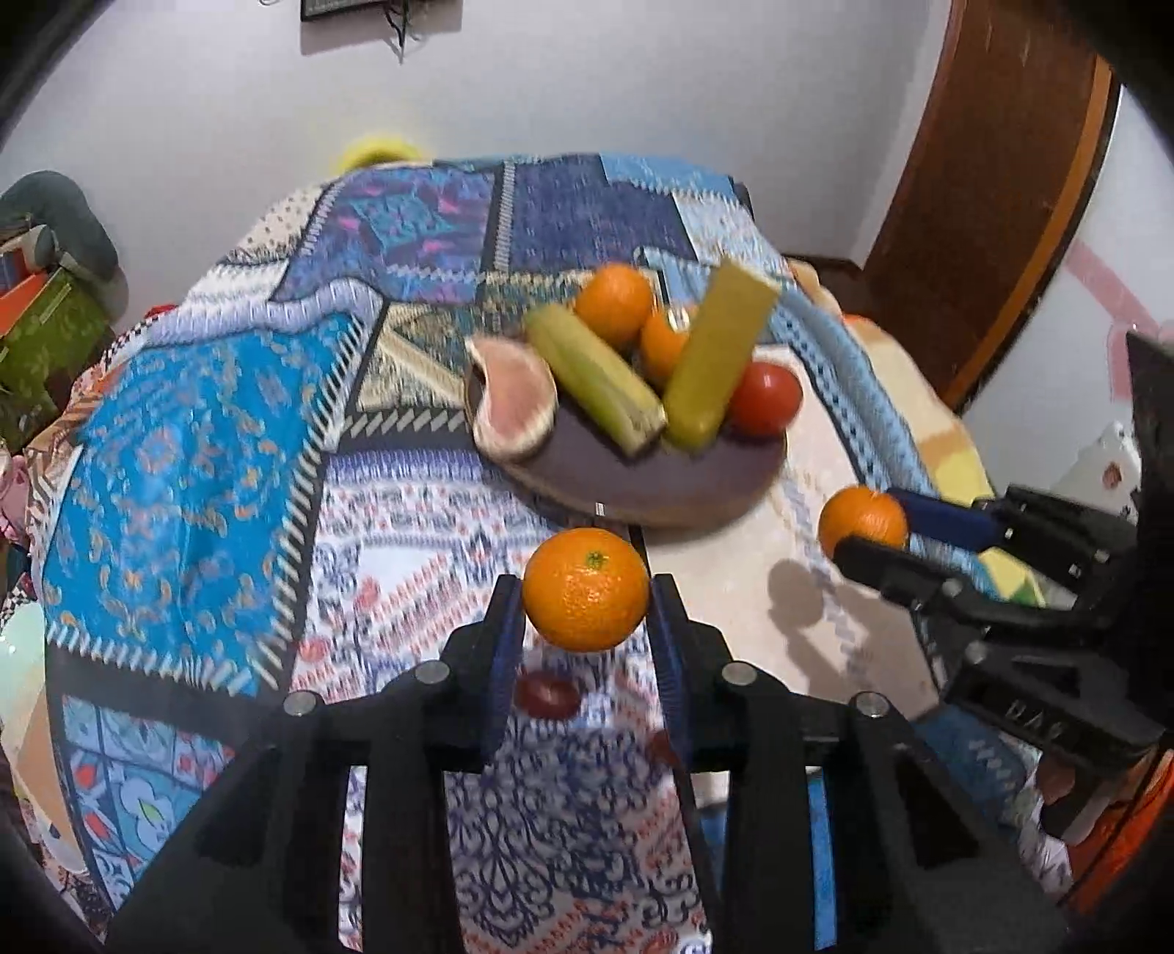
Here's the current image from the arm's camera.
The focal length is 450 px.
The image puts the dark round plate at a depth of 23.2 centimetres.
A gripper closing on the orange at (585, 584) needs an opening of about 3.2 centimetres.
As the crow flies, the red tomato at (768, 395) to the orange at (585, 584) is 18.1 centimetres.
Of the orange at (585, 584) and the pomelo wedge, the one with the larger depth is the pomelo wedge.
The z-distance from the camera to the red tomato at (768, 395) is 23.7 centimetres.
